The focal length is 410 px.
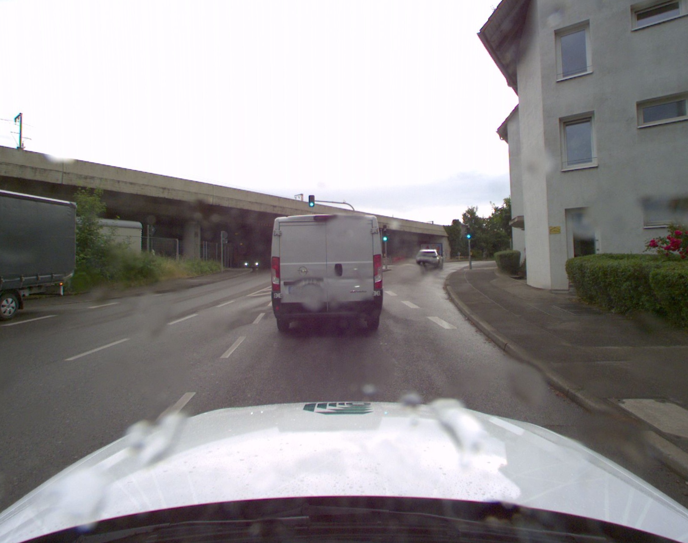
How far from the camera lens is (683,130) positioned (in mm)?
10725

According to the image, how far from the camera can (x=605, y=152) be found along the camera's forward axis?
11.7 m

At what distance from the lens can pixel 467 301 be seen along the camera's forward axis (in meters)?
11.2

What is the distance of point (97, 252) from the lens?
17375mm

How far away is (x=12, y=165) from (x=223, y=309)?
2156 centimetres

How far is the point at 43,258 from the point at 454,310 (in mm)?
11334

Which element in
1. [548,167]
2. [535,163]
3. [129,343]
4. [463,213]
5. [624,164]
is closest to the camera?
[129,343]

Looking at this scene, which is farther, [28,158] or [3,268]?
[28,158]

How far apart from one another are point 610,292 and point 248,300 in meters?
9.79

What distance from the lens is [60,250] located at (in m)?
11.9

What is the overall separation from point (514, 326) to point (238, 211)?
3481 cm

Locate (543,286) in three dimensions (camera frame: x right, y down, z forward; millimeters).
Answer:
(6342, 451, 13471)

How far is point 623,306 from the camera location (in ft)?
27.5

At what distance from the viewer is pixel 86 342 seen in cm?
733

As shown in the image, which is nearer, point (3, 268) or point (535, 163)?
point (3, 268)

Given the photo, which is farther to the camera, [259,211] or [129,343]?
[259,211]

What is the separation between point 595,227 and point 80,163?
1151 inches

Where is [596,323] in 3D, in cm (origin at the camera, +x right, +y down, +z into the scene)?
(438, 87, 740)

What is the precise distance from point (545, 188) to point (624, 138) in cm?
233

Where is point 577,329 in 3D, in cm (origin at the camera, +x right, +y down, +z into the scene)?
(387, 94, 705)

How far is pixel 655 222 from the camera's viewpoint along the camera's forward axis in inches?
446

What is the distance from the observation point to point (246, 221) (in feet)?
134

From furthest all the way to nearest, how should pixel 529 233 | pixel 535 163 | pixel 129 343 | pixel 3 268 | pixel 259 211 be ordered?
pixel 259 211 → pixel 529 233 → pixel 535 163 → pixel 3 268 → pixel 129 343
